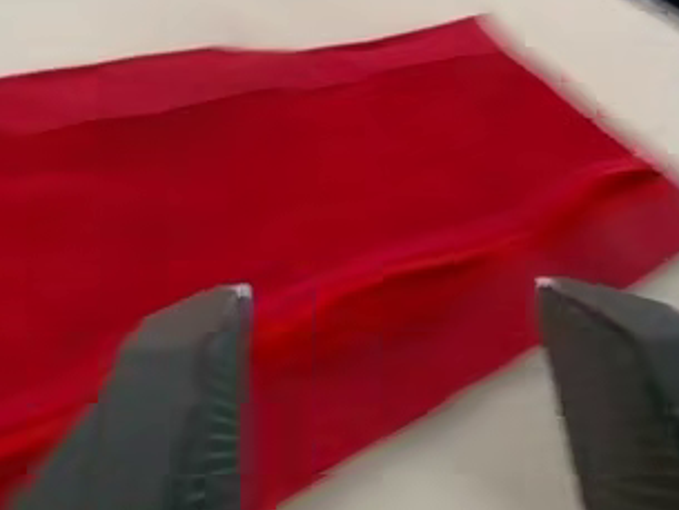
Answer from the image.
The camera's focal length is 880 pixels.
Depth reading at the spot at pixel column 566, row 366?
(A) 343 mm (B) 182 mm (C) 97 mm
C
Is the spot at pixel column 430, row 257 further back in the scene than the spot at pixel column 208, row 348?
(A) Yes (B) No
A
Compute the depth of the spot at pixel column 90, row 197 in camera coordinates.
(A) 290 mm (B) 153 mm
A
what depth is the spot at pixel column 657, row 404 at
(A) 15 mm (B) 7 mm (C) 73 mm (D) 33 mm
C
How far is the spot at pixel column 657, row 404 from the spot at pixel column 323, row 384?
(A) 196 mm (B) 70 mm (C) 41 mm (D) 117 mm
A
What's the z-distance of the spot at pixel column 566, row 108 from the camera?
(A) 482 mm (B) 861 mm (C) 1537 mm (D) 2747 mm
A
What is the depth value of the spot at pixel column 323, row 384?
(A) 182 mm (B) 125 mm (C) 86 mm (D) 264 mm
D
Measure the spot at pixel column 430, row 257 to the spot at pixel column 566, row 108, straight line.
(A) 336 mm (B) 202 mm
B
